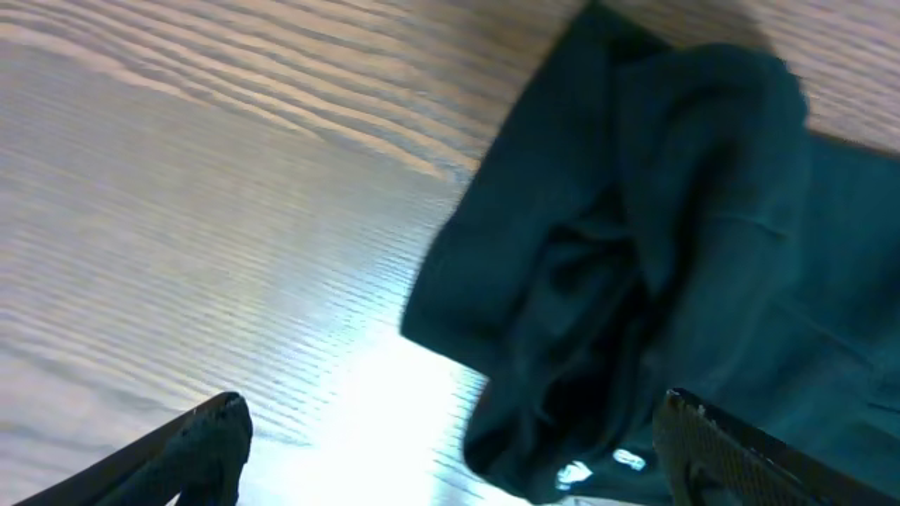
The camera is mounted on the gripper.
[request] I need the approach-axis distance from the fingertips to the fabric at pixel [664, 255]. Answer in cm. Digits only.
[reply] 13.7
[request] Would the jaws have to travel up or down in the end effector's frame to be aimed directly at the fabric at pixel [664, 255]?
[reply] down
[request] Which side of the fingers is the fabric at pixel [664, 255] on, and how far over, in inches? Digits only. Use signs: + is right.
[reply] +4.2
